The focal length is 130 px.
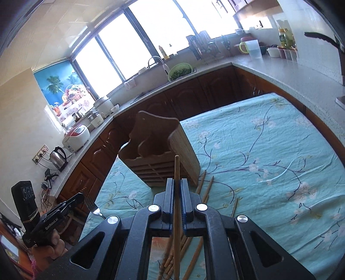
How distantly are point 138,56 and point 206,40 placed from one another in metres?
0.938

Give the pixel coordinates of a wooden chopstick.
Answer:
(177, 170)

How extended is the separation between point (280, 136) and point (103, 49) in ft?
7.399

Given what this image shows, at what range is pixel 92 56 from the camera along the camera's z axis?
142.1cm

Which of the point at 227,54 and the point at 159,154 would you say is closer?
the point at 159,154

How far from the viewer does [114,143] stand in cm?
140.1

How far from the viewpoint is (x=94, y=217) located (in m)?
0.361

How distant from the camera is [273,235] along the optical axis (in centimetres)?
13.5

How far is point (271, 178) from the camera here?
0.211m

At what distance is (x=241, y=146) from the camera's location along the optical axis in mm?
312

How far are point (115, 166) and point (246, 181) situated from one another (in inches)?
20.73

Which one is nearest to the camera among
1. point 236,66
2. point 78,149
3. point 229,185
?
point 229,185

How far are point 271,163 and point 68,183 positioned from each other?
1248mm

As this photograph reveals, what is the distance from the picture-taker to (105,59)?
1478 millimetres

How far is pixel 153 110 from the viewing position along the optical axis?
1368mm

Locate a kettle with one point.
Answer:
[58,157]

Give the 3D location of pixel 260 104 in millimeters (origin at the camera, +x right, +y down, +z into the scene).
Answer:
(306, -153, 387)

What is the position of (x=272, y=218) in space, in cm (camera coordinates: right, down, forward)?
(16.6, 12.2, 15.7)
